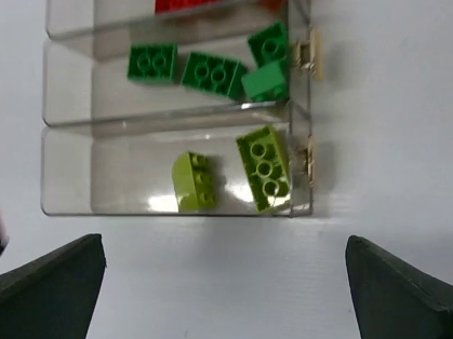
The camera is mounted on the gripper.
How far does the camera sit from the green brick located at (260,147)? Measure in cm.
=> 34.1 centimeters
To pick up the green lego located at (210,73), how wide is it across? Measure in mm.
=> 32 millimeters
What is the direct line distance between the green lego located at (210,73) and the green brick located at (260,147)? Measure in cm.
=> 7.6 centimeters
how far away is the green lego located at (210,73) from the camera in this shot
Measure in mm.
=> 355 millimeters
